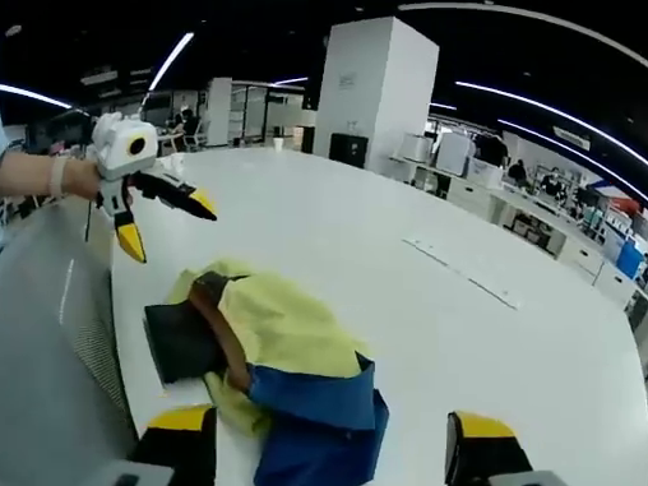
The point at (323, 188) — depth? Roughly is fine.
Around 0.90 m.

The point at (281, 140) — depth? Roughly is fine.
Around 1.78 m.

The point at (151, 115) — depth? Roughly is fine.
Around 4.57 m.

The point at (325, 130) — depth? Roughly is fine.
Around 3.08 m.

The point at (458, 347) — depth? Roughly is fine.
Around 0.29 m.

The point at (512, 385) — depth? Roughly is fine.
Around 0.24 m.

